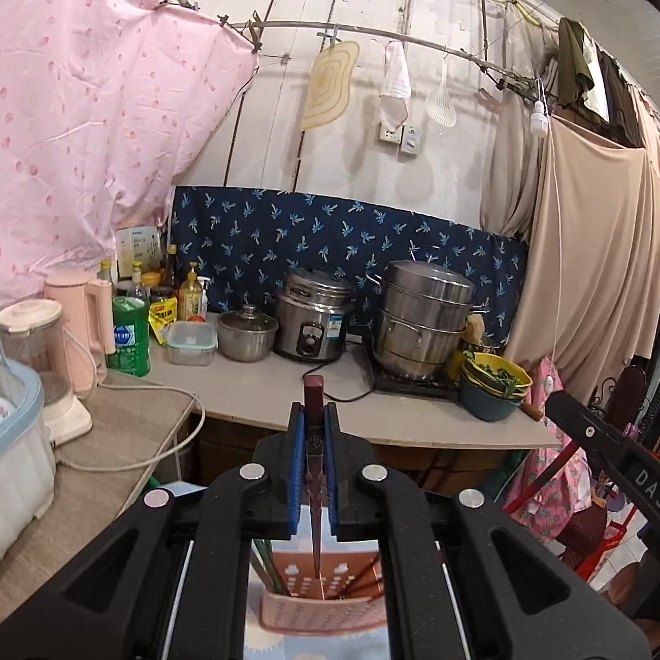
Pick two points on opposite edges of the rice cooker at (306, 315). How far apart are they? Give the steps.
Actual span ≈ 21.8 cm
Endpoints: (276, 310), (346, 322)
Span in the image = sqrt((346 - 276)^2 + (322 - 310)^2) = 71 px
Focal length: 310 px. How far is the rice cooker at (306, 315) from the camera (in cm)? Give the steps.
Depth = focal length * actual span / span in the image = 310 * 21.8 / 71 = 95.2 cm
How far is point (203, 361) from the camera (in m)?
0.83
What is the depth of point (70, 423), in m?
0.41
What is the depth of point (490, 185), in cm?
109.0
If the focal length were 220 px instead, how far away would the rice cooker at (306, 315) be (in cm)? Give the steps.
Depth = focal length * actual span / span in the image = 220 * 21.8 / 71 = 67.5 cm
